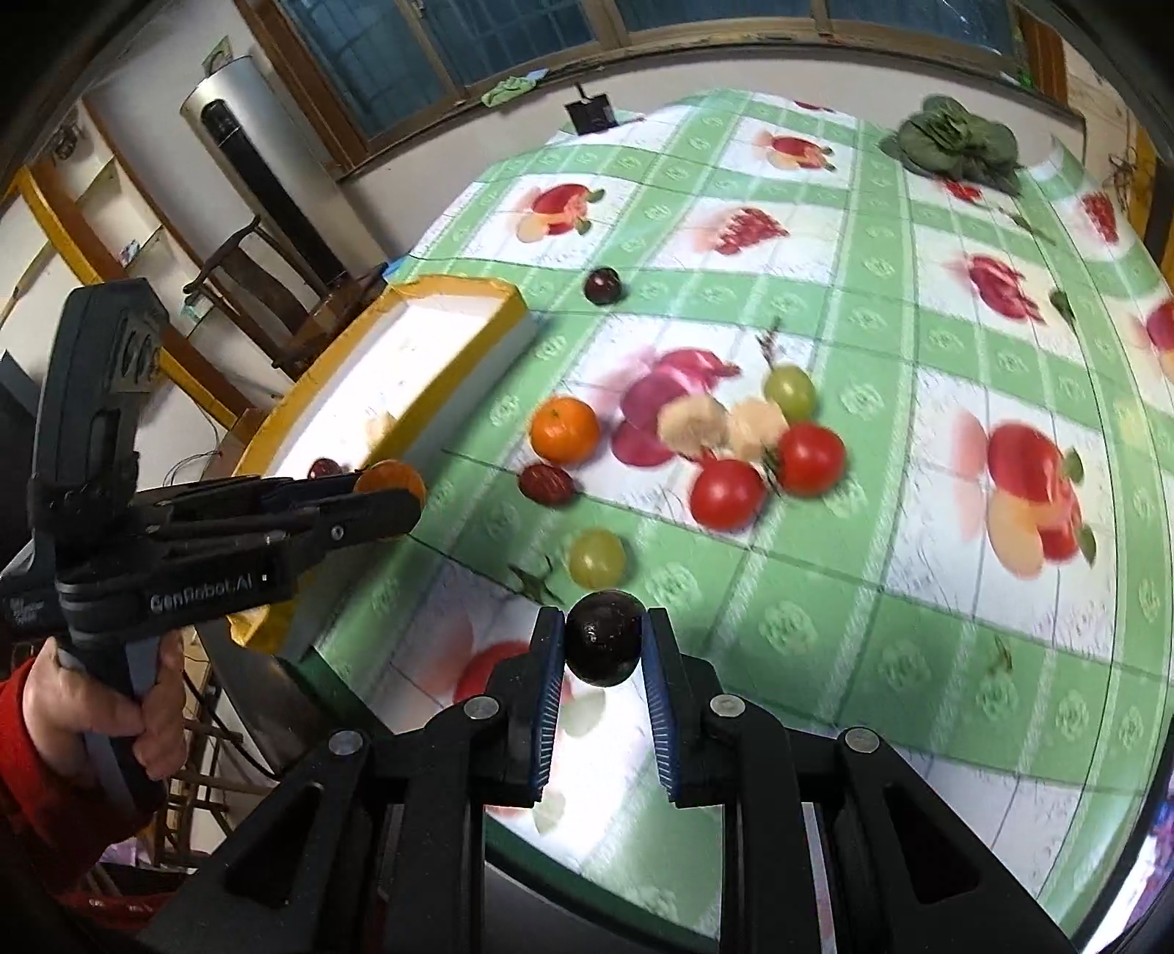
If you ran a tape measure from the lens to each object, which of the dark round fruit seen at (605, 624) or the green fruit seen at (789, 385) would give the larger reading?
the green fruit
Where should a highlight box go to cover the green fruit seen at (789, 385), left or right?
right
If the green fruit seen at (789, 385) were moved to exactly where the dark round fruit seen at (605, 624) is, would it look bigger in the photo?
yes
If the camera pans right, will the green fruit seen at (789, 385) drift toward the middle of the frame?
yes
